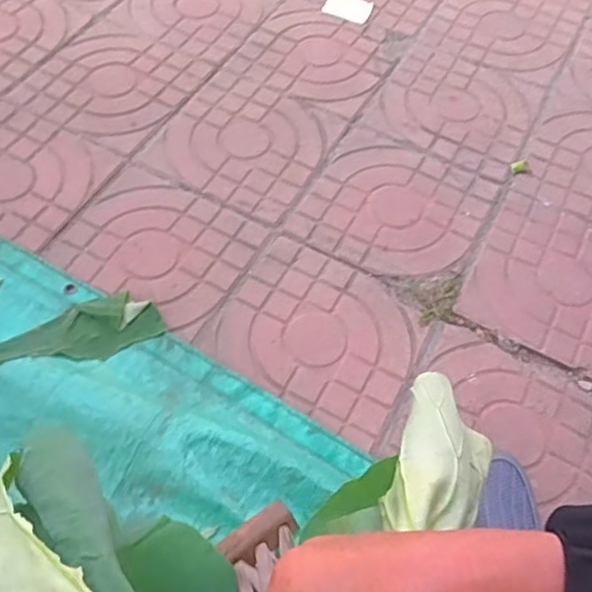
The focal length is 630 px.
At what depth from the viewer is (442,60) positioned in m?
1.308

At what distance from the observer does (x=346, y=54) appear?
1.289m

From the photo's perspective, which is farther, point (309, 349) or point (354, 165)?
point (354, 165)

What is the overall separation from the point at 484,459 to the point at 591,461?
372 millimetres

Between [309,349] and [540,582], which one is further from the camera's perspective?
[309,349]

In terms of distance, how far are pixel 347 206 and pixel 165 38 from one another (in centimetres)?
55.3

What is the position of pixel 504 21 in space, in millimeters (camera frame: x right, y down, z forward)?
(462, -608, 1403)

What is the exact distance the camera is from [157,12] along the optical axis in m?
1.329

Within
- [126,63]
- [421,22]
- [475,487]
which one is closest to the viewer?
[475,487]

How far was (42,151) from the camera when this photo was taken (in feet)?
3.625

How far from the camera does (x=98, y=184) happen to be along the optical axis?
3.535 ft

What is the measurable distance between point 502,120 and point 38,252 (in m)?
0.881

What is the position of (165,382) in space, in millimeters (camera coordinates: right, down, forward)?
(-185, 123, 882)

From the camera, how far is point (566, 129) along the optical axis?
3.994 feet

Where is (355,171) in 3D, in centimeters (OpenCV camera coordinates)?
(10.6, -22.3, 112.7)

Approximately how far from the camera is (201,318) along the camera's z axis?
0.948 metres

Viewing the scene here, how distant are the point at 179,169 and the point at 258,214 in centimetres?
16.8

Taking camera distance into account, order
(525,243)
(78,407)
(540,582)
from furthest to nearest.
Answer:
(525,243) > (78,407) > (540,582)

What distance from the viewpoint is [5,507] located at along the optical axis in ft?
1.445

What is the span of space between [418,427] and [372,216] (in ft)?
1.945

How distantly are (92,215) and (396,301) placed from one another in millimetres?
522

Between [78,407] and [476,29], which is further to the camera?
[476,29]

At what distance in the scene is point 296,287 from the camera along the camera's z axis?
0.993 metres
